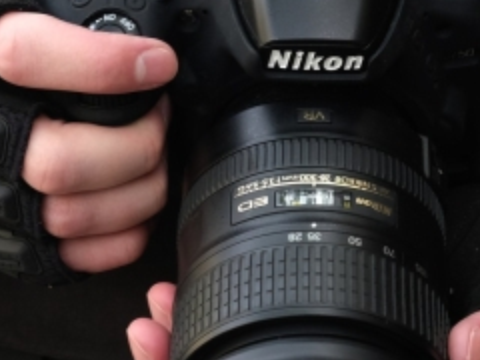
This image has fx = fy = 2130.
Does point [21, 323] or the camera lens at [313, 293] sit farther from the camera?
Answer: point [21, 323]
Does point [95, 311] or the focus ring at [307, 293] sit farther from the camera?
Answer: point [95, 311]
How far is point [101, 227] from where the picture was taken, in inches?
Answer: 25 inches
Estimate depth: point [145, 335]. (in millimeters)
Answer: 621 millimeters
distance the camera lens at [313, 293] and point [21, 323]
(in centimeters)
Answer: 21 centimeters
